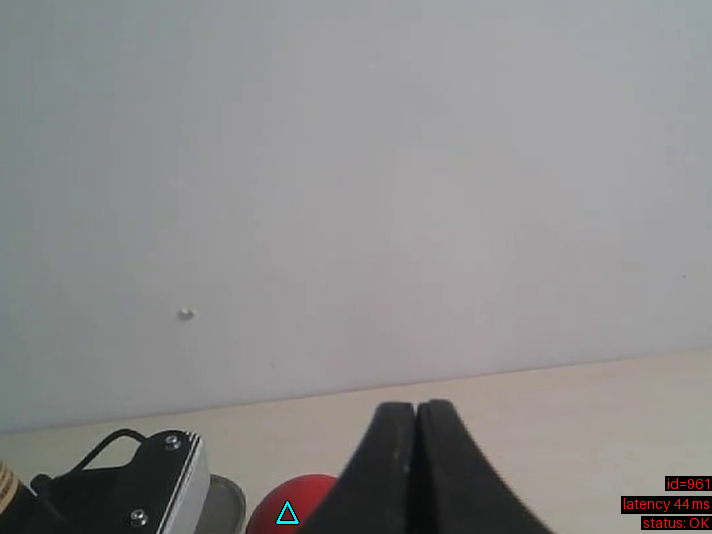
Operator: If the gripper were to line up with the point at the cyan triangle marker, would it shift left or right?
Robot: left
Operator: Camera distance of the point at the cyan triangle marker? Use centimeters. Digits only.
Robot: 42.8
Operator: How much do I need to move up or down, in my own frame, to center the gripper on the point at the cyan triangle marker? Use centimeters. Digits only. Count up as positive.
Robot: -22.6
